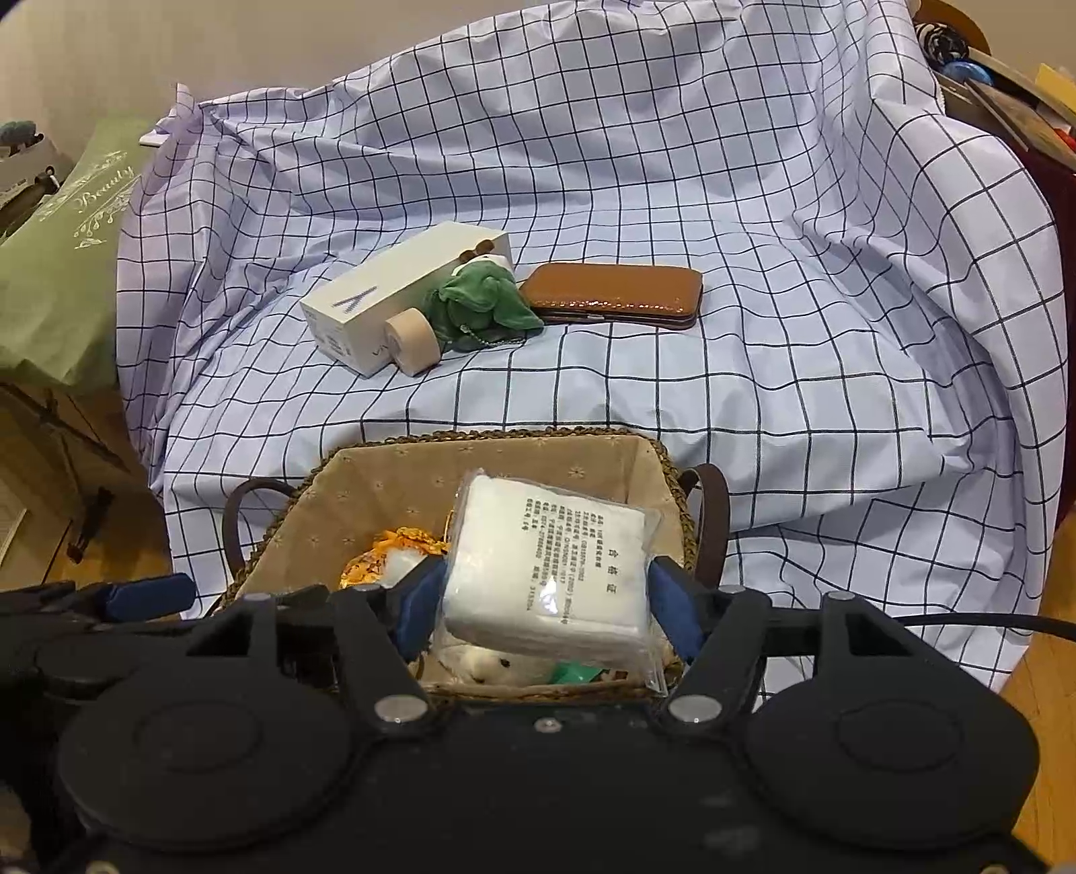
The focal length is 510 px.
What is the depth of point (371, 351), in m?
0.375
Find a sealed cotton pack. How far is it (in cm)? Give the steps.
Location: (549, 562)
Edges: (448, 554), (647, 594)
Span in pixels = sqrt((647 - 448)**2 + (594 - 554)**2) = 203 px
Real span ~ 5.2 cm
Distance = focal length * real span / span in pixels = 510 * 5.2 / 203 = 13.1 cm
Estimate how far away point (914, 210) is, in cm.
26.7
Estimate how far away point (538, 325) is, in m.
0.381
